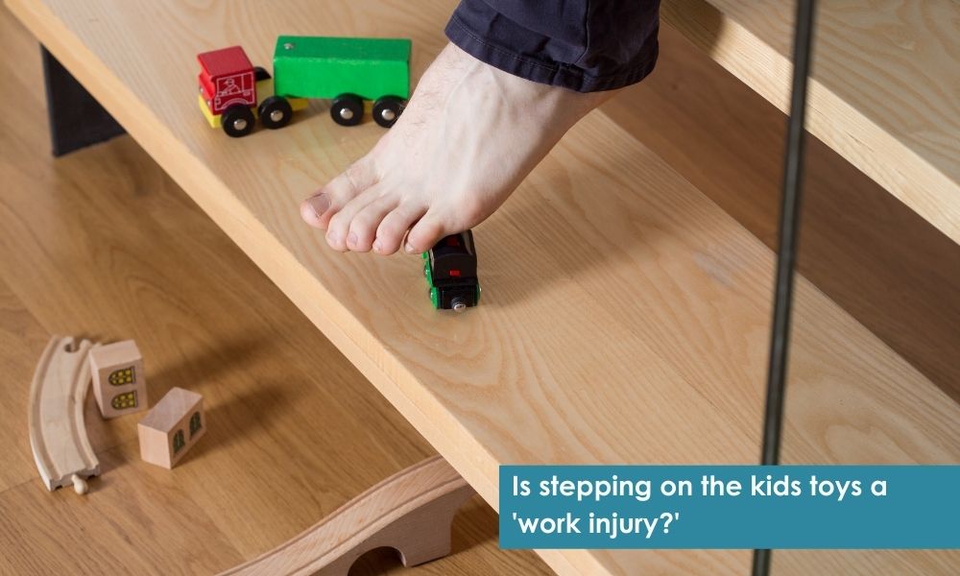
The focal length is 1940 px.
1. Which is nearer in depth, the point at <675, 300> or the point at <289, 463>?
the point at <675, 300>
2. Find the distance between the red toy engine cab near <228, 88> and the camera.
1.31 m
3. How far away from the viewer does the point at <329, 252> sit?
1.24 m
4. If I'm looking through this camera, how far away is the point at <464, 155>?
1.24 m
